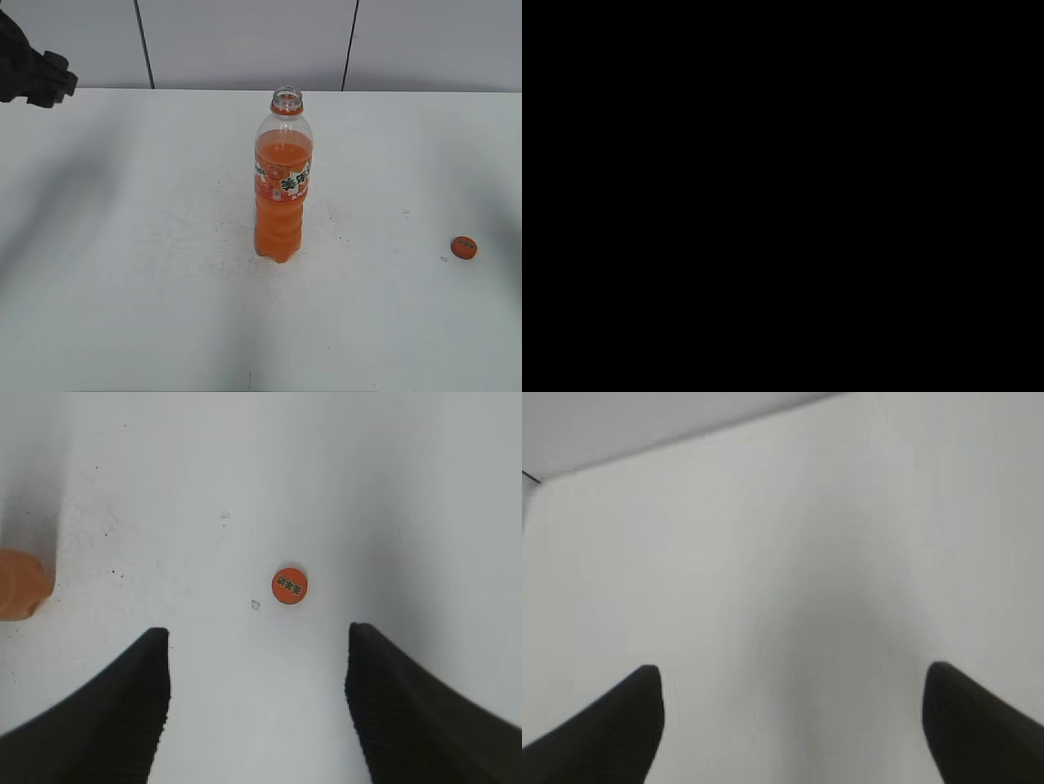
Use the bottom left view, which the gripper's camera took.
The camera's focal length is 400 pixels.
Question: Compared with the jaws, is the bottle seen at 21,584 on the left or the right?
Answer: left

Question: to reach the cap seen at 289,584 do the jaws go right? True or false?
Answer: true

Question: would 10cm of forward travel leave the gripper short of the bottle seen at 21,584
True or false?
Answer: true

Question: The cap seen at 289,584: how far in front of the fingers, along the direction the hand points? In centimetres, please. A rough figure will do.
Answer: roughly 18cm

